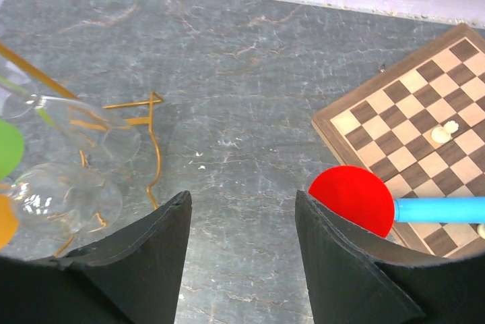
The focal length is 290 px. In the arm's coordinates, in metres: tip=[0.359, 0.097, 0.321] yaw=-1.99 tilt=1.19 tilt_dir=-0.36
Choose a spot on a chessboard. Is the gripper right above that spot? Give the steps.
Chessboard: pixel (432, 101)
Spot straight below the gripper: (275, 234)
Offset right in the image ≈ 0.244 m
Offset up in the image ≈ 0.187 m
Image right, in the arm's axes = (cos(yaw), sin(yaw)) = (cos(-1.99), sin(-1.99)) = (-0.407, -0.913)
Image up, in the arm's axes = (-sin(yaw), cos(yaw)) = (0.913, -0.407)
Move = offset right × image right + offset up × image up = 0.244 × (-0.407, -0.913) + 0.187 × (0.913, -0.407) = (0.071, -0.299) m
New position = tip + move = (0.359, 0.097) + (0.071, -0.299) = (0.430, -0.202) m
Distance to move = √(0.071² + (-0.299)²) = 0.307 m
Lined up (within 0.02 m)? 0.307 ≥ 0.02, so no
